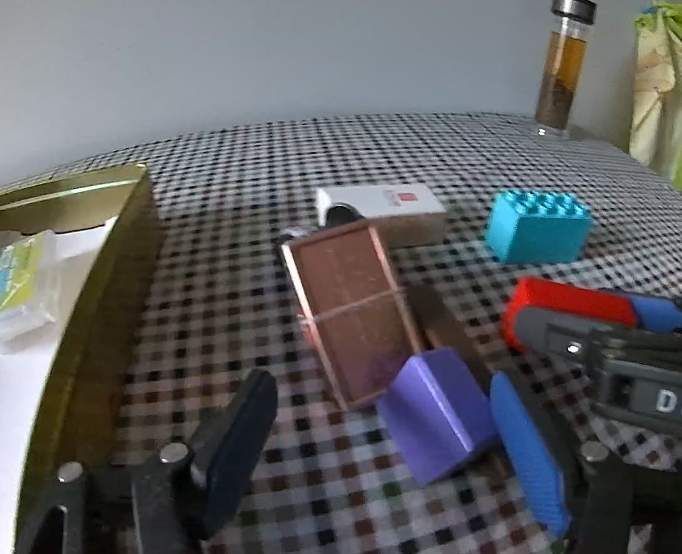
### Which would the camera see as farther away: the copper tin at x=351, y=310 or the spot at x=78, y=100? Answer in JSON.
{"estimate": "spot at x=78, y=100"}

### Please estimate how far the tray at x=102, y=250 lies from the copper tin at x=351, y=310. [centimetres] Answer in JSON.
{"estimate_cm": 11.7}

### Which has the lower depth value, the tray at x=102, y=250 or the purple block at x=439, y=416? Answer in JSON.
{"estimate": "purple block"}

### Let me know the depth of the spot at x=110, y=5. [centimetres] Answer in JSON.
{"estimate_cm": 29.6}

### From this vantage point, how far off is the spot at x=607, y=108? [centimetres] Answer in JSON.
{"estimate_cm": 53.7}

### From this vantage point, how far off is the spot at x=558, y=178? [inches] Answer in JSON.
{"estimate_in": 13.6}

